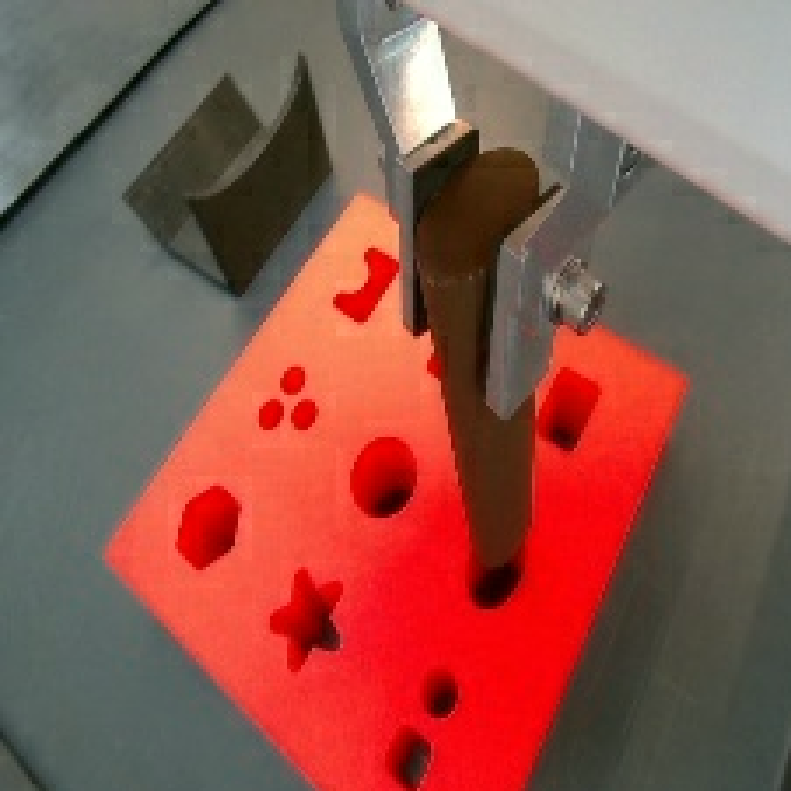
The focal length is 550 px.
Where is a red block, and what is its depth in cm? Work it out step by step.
Pixel: (323, 579)
Opposite edges: (190, 431), (578, 648)
Size in pixels = √((578 − 190)² + (648 − 431)²) = 445 px
Physical size ≈ 22.7 cm
Distance = focal length × physical size ÷ size in pixels = 550 × 22.7 ÷ 445 = 28.1 cm
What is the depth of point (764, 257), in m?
0.38
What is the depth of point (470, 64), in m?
0.48
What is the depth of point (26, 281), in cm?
44.3
